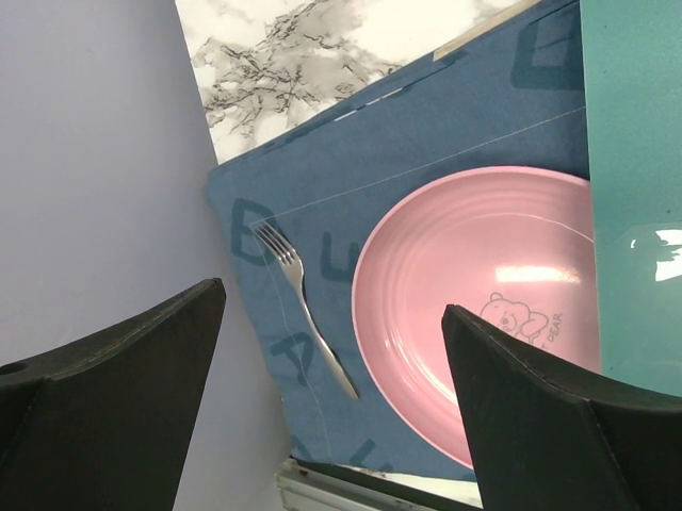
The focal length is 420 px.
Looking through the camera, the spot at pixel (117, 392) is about 8.6 centimetres away.
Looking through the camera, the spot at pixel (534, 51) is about 20.4 centimetres away.
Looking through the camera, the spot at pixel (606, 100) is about 17.2 centimetres away.
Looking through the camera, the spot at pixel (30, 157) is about 27.8 centimetres away.
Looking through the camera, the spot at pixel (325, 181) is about 29.8 centimetres away.
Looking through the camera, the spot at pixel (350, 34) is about 26.2 centimetres away.
